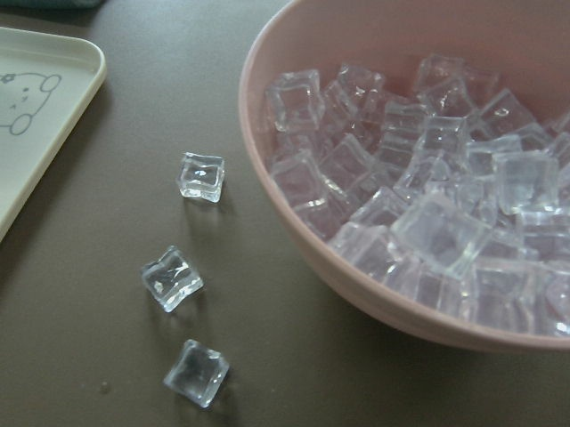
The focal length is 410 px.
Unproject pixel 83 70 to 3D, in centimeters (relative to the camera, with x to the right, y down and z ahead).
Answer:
(-16.0, -11.5, 32.7)

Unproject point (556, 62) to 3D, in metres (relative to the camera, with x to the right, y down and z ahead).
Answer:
(0.136, -0.077, 0.207)

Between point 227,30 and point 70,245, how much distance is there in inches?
9.00

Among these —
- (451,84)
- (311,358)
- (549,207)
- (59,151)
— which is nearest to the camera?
(549,207)

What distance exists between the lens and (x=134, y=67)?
0.332 m

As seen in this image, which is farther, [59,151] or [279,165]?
[59,151]

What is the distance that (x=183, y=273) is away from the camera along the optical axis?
228 mm

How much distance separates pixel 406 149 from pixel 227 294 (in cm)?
12.3

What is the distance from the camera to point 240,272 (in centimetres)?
23.0

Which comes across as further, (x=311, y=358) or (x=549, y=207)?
(x=311, y=358)

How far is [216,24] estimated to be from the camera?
36.6cm

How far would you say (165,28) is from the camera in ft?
1.193

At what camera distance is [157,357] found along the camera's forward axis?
0.668 feet

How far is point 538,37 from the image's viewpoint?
20.7cm

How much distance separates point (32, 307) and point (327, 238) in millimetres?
161

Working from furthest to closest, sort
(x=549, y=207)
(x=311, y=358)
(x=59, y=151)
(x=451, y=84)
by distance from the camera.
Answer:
(x=59, y=151) > (x=451, y=84) > (x=311, y=358) > (x=549, y=207)

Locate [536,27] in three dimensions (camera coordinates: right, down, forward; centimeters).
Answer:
(12.5, -9.4, 20.5)

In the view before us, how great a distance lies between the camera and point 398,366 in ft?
0.657

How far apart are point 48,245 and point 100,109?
116 millimetres

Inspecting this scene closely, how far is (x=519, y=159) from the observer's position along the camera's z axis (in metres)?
0.194

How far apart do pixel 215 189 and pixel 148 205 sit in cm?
4.2

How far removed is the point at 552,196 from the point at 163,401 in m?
0.200

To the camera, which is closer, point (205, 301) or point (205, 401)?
point (205, 401)
